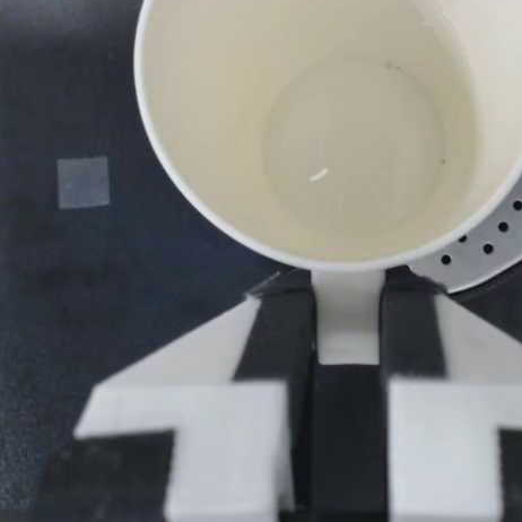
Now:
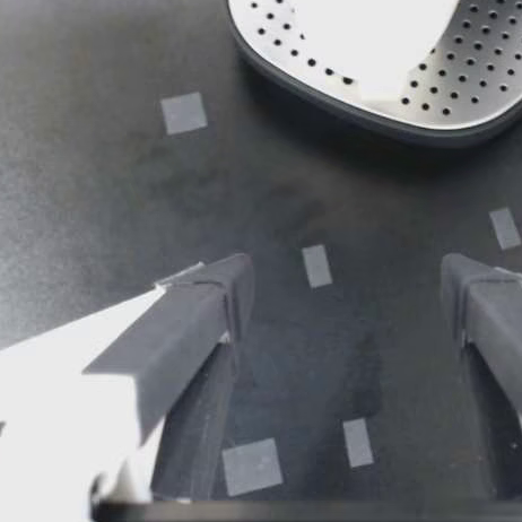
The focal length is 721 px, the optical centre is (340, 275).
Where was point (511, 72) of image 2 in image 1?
[502, 228]
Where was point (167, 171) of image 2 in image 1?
[52, 258]
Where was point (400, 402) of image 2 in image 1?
out of view
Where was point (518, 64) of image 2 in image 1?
[514, 217]
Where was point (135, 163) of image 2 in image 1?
[13, 240]
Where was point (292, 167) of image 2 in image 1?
[208, 279]
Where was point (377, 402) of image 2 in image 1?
out of view
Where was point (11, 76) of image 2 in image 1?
out of view
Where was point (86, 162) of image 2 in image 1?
out of view
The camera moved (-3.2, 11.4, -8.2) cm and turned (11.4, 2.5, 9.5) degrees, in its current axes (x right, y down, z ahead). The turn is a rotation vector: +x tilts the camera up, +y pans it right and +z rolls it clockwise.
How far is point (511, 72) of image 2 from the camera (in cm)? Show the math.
In image 1: (502, 228)
Lens distortion: small
Corrected for the turn = (502, 228) rotated by (-11.4, -2.5, -9.5) degrees = (472, 348)
Parallax in y = 348 − 72 = 276 px
Pixels from centre = 348 − 275 = 73 px
Depth = (focal length × move down − pixels from centre × move ahead) ÷ parallax = (721 × 11.4 − 73 × (-8.2)) ÷ 276 = (8219.4 − (-598.6)) ÷ 276 = 8818 ÷ 276 = 31.9 cm
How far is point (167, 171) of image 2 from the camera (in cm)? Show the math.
In image 1: (52, 258)
Lens distortion: small
Corrected for the turn = (52, 258) rotated by (-11.4, -2.5, -9.5) degrees = (21, 456)
Parallax in y = 456 − 171 = 285 px
Pixels from centre = 456 − 275 = 181 px
Depth = (focal length × move down − pixels from centre × move ahead) ÷ parallax = (721 × 11.4 − 181 × (-8.2)) ÷ 285 = (8219.4 − (-1484.2)) ÷ 285 = 9703.6 ÷ 285 = 34.0 cm
